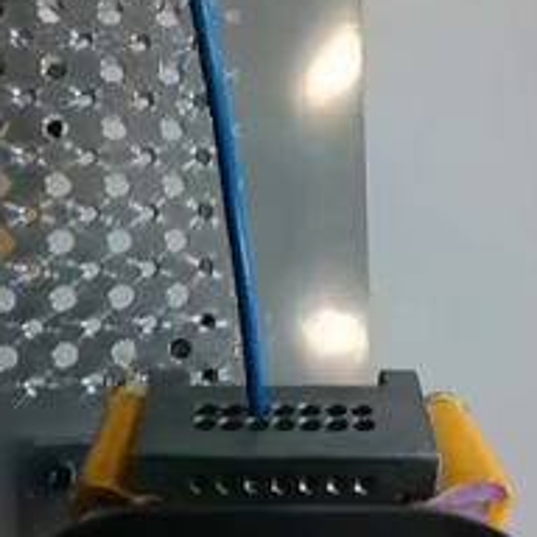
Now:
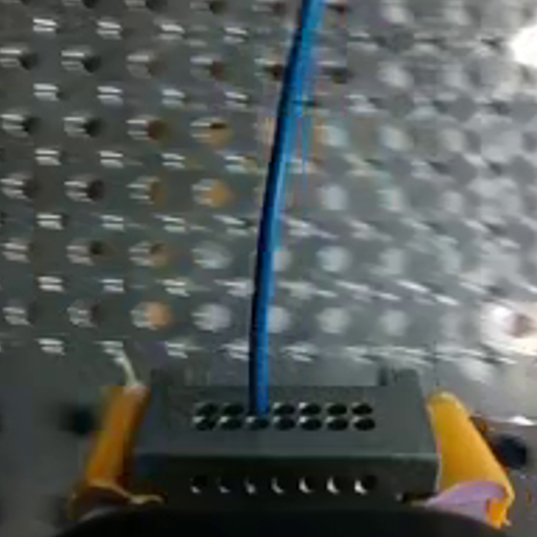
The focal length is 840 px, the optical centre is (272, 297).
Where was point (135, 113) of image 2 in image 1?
out of view
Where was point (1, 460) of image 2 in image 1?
out of view
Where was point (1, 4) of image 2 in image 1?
out of view
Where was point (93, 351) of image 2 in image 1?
out of view
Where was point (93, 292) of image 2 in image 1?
out of view
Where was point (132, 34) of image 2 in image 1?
out of view
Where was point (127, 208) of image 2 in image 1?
out of view
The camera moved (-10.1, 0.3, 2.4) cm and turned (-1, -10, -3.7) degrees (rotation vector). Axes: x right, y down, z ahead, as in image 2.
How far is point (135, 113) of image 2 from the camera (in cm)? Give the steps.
Match in image 1: out of view, so can't triangulate
Depth: about 26.8 cm
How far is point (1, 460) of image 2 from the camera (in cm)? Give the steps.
Match in image 1: out of view, so can't triangulate
Depth: about 27.2 cm
